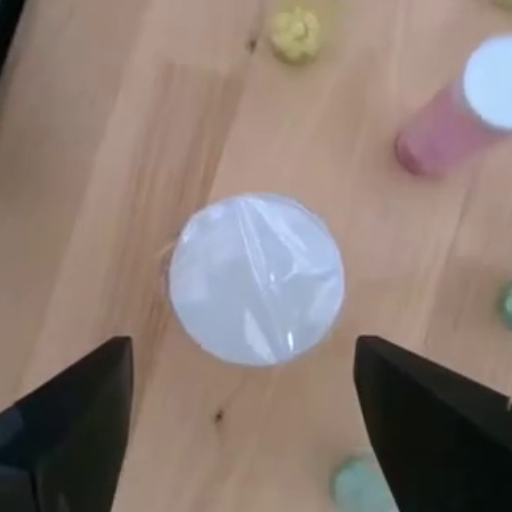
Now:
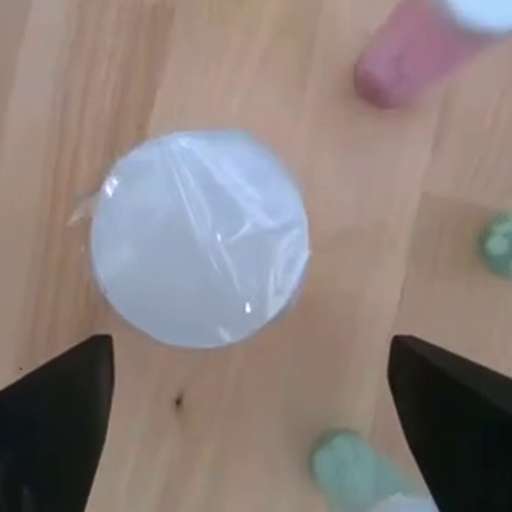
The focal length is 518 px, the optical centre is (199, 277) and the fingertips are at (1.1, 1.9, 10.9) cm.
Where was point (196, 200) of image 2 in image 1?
[256, 246]
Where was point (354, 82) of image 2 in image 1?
[395, 151]
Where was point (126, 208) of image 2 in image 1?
[202, 249]
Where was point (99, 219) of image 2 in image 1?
[179, 257]
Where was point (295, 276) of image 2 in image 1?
[332, 315]
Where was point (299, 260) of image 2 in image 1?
[335, 303]
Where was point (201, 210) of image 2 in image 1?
[259, 255]
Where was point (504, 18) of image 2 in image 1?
out of view
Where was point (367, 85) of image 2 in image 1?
[406, 155]
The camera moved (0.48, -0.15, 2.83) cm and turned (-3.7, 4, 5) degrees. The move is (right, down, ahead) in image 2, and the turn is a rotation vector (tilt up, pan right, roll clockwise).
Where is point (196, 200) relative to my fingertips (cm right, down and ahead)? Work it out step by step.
Same point in image 1: (256, 246)
Lens distortion: small
Corrected for the turn = (256, 246) rotated by (3.7, -4, -5) degrees = (216, 209)
Shift in x = 216 - 196 = 20 px
Pixels from centre = 216 - 199 = 17 px
Depth = (focal length * move right - pixels from centre * move ahead) / shift = (518 * 0.48 - 17 * 2.83) / 20 = (248.64 - 48.11) / 20 = 200.53 / 20 = 10.0 cm
Right of the camera = (x - centre x) * depth / focal length = (196 - 199) * 10.0 / 518 = -0.1 cm
Down from the camera = (y - centre y) * depth / focal length = (200 - 277) * 10.0 / 518 = -1.5 cm
From the fingertips = (right, down, depth) - fingertips = (-0.1, -1.5, 10.0) - (1.1, 1.9, 10.9) = (-1.2, -3.4, -0.9) cm
Would the fingertips close on that exact spot? no
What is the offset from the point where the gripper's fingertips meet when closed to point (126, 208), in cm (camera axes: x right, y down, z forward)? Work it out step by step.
Same point in image 1: (202, 249)
Lens distortion: small
Corrected for the turn = (202, 249) rotated by (3.7, -4, -5) degrees = (162, 217)
Shift in x = 162 - 126 = 36 px
Pixels from centre = 162 - 199 = -37 px
Depth = (focal length * move right - pixels from centre * move ahead) / shift = (518 * 0.48 - (-37) * 2.83) / 36 = (248.64 - (-104.71)) / 36 = 353.35 / 36 = 9.8 cm
Right of the camera = (x - centre x) * depth / focal length = (126 - 199) * 9.8 / 518 = -1.4 cm
Down from the camera = (y - centre y) * depth / focal length = (208 - 277) * 9.8 / 518 = -1.3 cm
From the fingertips = (right, down, depth) - fingertips = (-1.4, -1.3, 9.8) - (1.1, 1.9, 10.9) = (-2.5, -3.2, -1.1) cm
Would the fingertips close on that exact spot? no
